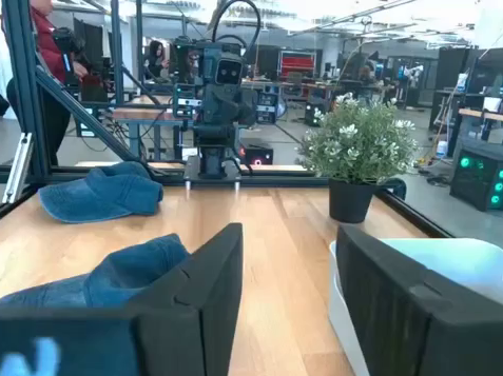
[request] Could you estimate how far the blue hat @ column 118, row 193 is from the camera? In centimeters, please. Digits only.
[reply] 59.9
